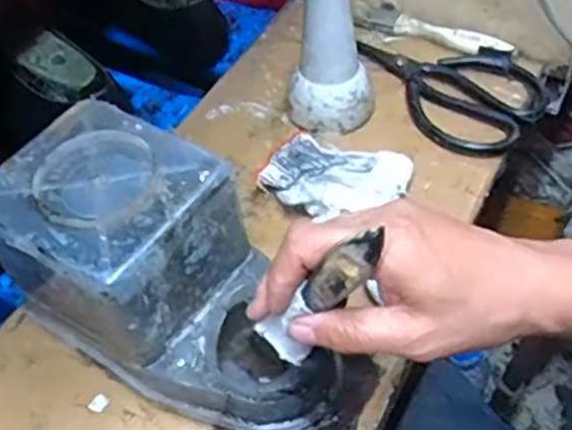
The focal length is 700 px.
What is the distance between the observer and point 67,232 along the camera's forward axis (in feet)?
1.144

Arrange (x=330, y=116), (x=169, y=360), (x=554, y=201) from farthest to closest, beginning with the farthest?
1. (x=554, y=201)
2. (x=330, y=116)
3. (x=169, y=360)

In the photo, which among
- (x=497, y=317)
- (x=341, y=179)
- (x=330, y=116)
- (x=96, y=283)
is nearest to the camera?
(x=497, y=317)

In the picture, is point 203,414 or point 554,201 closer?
point 203,414

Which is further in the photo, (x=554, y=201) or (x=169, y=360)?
(x=554, y=201)

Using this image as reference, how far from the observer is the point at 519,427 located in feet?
3.617

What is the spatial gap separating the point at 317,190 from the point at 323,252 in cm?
18.1

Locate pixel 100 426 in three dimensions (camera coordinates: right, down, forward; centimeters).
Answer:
(-10.7, 12.2, 40.3)

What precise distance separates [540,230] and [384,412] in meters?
0.609

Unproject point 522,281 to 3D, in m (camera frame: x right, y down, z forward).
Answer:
(0.101, 0.029, 0.301)

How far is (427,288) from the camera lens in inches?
11.54

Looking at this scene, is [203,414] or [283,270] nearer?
[283,270]

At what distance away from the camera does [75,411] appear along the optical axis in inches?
16.14

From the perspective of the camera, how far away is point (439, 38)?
59.6 cm

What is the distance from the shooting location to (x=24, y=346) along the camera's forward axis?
0.439 meters

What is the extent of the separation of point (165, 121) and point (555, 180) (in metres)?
0.593

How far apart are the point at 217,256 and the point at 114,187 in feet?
0.228

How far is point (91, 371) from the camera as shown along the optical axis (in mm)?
423

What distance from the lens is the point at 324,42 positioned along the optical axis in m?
0.500

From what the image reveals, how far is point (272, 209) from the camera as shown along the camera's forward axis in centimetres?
49.2

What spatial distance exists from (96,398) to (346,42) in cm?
29.1

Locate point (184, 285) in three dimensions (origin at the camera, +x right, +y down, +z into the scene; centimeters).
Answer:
(-5.5, 3.8, 37.9)
